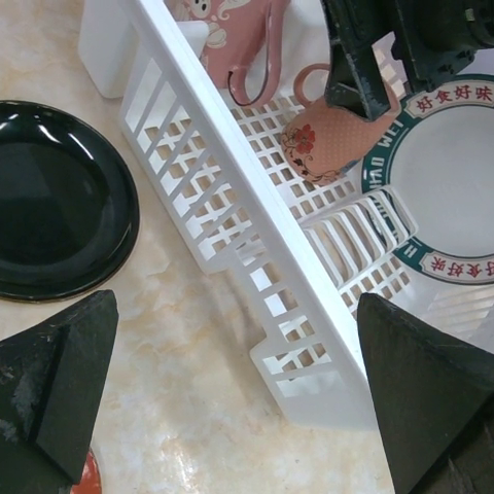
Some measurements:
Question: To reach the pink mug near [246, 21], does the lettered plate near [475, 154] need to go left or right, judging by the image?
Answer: left

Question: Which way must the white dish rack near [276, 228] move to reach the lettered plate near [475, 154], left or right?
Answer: right

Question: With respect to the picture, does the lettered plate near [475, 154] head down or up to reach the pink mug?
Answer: up

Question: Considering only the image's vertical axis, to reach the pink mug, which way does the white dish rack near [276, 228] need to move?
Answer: up

